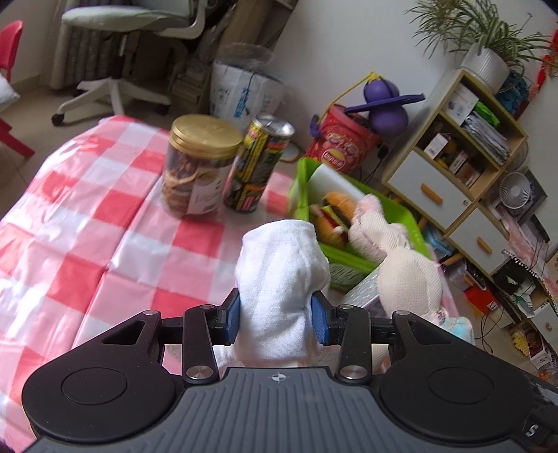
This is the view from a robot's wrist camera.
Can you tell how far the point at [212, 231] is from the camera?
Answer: 31.4 cm
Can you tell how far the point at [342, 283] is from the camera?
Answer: 31.8 cm
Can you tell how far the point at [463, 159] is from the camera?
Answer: 91.2 cm
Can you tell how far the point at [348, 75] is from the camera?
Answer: 102.8 cm
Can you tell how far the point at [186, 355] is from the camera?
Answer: 6.7 cm
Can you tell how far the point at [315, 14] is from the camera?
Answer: 90.7 cm
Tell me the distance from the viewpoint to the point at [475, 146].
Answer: 75.0 cm
